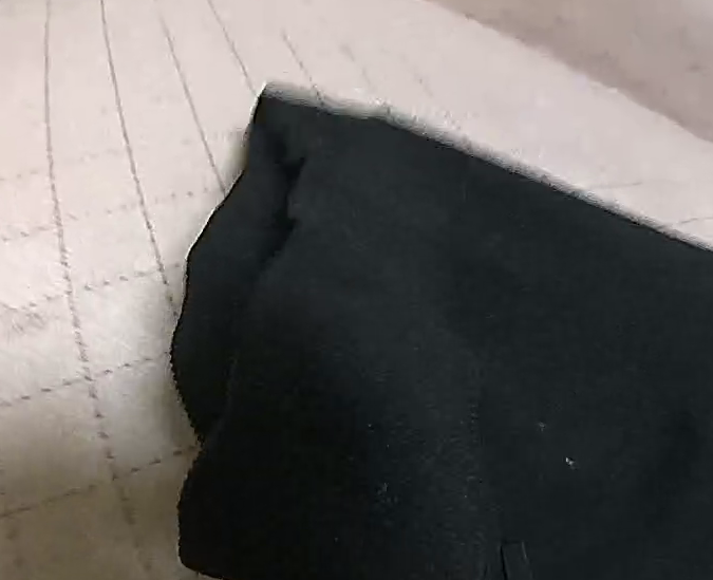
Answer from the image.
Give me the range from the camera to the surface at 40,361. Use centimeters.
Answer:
18.0 cm
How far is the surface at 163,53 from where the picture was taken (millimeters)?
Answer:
321 mm
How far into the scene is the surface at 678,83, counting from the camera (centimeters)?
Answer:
48.3 cm
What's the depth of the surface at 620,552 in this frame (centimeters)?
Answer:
16.4 cm
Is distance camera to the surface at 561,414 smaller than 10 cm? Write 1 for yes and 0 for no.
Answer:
0
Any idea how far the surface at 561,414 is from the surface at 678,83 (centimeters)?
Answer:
41.8 cm
